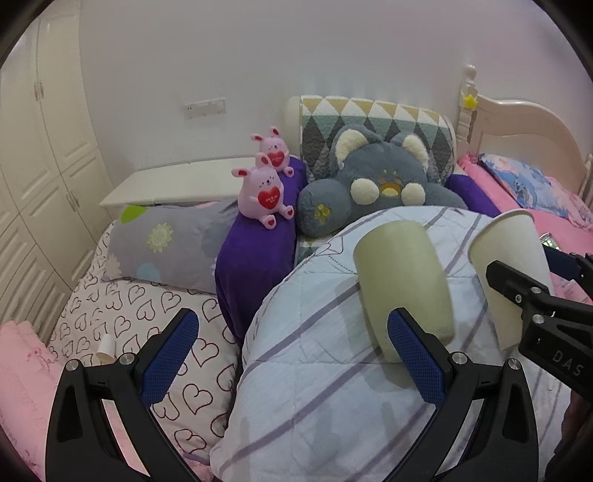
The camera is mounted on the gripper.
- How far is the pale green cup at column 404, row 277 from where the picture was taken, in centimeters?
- 15.1 cm
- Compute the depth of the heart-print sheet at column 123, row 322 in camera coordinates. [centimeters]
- 63.0 cm
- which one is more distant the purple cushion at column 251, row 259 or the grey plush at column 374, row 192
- The grey plush
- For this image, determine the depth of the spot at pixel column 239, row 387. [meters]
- 0.167 m
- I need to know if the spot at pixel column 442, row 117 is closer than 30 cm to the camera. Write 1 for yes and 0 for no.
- 0
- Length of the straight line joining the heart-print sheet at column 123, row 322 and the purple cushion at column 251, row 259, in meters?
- 0.613 m
